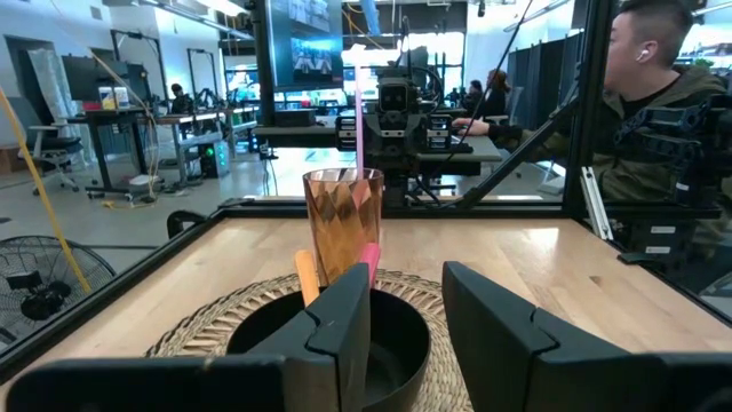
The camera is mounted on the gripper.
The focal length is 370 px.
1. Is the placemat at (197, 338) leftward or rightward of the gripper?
left
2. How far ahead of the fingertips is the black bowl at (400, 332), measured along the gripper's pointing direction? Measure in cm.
About 18.1 cm along the axis.
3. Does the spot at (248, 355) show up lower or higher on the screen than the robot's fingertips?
The spot at (248, 355) is lower in the picture.
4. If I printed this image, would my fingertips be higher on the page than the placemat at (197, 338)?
Yes.
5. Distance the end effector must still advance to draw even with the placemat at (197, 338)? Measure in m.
0.225 m from the fingertips.
